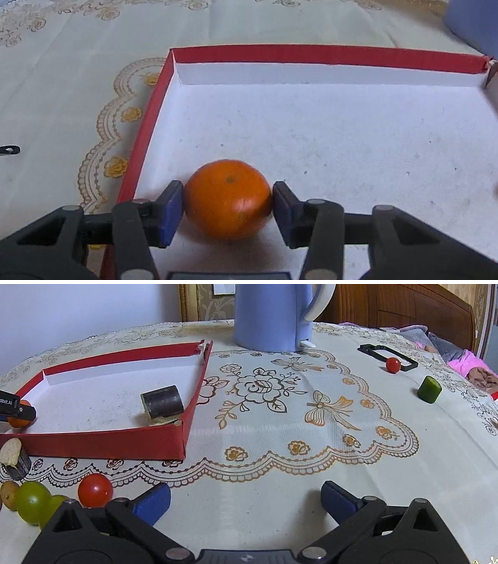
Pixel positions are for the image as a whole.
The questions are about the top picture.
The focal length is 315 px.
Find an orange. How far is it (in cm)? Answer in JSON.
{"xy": [227, 201], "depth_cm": 13.3}
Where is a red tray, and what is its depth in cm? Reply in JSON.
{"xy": [322, 56], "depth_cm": 24.0}
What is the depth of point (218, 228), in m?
0.133
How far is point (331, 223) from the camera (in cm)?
8.6
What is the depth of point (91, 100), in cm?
25.4
